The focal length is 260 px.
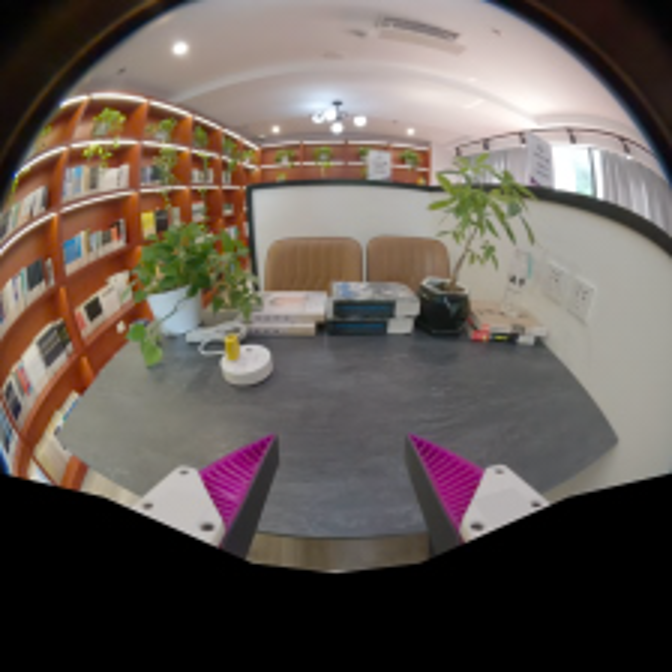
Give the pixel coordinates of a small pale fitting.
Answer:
(559, 286)

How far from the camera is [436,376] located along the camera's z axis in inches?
18.69

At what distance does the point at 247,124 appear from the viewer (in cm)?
268.7

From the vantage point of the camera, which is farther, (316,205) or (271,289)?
(316,205)

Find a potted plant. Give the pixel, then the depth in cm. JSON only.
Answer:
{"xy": [187, 277], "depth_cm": 55.3}

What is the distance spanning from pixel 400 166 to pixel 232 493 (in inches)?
207.71

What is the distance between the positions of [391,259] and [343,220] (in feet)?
1.84

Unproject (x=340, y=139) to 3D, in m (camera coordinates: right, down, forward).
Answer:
(0.072, -3.625, 3.860)

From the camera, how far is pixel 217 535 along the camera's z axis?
0.06 m

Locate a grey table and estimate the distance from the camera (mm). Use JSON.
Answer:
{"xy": [331, 406], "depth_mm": 413}

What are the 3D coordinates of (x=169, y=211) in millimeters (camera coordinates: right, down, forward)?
(-1587, -1174, 1901)

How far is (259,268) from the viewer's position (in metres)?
1.67

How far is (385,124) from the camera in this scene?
2974mm

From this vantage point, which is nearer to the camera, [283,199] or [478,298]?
[478,298]

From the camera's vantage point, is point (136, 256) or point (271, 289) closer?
point (271, 289)

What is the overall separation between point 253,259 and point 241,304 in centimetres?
117.8

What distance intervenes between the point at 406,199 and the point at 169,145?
7.035ft

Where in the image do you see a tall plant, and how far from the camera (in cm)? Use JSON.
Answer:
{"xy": [475, 211], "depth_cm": 49.7}

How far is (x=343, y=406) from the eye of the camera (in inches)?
16.24

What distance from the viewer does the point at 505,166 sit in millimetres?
2357

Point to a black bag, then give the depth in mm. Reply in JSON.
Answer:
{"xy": [445, 307], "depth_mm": 574}

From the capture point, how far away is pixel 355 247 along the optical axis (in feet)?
3.45
